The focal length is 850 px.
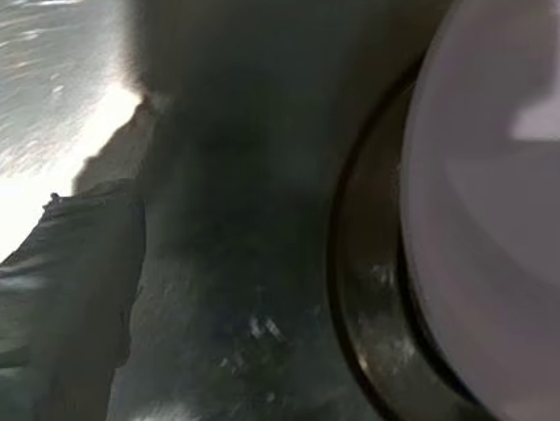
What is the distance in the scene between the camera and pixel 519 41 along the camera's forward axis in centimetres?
19.0

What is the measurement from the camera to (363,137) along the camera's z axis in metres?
0.191

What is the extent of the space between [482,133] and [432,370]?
0.186ft

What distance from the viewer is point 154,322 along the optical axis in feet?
0.619

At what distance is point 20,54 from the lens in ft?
0.595

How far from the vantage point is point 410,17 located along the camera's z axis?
7.44 inches

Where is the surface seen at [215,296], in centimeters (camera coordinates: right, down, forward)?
(-1.4, 1.9, 18.9)

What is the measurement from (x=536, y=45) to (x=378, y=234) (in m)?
0.056

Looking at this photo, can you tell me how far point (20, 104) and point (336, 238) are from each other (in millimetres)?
72

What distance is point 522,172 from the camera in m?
0.194

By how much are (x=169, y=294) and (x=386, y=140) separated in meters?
0.059

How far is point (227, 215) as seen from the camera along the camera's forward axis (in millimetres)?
188

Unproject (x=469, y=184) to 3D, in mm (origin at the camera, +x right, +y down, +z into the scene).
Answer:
(44, -6, 192)

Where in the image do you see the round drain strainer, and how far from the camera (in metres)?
[385, 354], 0.196 metres

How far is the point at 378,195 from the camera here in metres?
0.193
